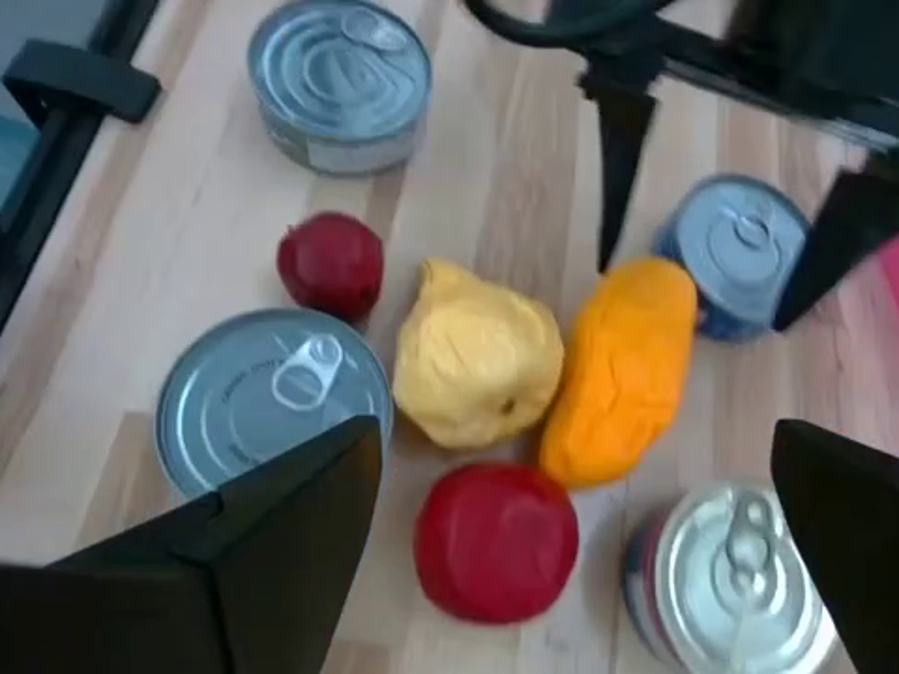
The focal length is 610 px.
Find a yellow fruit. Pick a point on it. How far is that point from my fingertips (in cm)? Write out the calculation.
Where the fingertips would meet: pixel (580, 443), depth ~ 10.9 cm
Yellow fruit: pixel (476, 373), depth ~ 22.4 cm
Ahead = object depth - fingertip depth = 22.4 - 10.9 = 11.5 cm
Right of the fingertips ~ -2.7 cm
Down from the fingertips ~ -0.6 cm
Total distance = sqrt(ahead**2 + right**2 + down**2) = sqrt(11.5**2 + (-2.7)**2 + (-0.6)**2) = 11.8 cm
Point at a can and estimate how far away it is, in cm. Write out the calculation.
Location: (336, 55)
Edge pixels: (253, 87), (429, 87)
Apparent size = 429 - 253 = 176 px
Physical size ~ 8.1 cm
Distance = focal length * physical size / apparent size = 610 * 8.1 / 176 = 28.1 cm
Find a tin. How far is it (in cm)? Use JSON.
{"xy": [278, 375], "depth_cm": 23.8}
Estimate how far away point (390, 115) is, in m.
0.291
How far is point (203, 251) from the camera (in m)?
0.277
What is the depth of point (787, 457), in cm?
10.2
